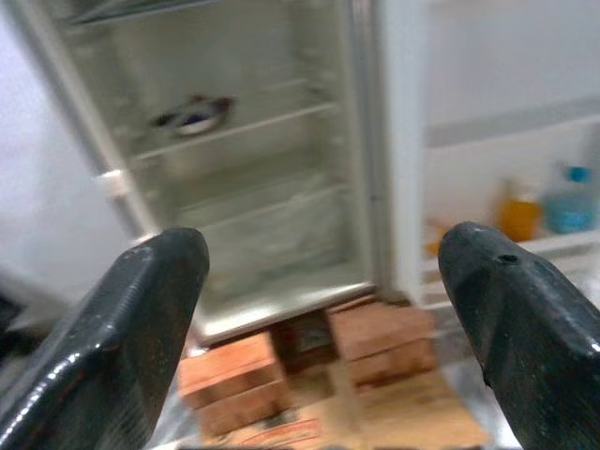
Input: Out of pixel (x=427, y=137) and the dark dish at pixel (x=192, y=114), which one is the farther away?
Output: dark dish at pixel (x=192, y=114)
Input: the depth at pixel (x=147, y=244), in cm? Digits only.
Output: 7.9
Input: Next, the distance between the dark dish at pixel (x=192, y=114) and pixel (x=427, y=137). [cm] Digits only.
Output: 39.1
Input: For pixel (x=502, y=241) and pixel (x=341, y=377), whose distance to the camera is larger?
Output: pixel (x=341, y=377)
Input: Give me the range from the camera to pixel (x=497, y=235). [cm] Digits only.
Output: 8.7
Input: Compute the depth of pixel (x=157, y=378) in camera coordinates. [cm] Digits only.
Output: 7.1
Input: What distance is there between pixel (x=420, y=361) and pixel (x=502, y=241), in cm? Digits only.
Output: 85.1
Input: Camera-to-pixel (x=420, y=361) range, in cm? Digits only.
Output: 84.9
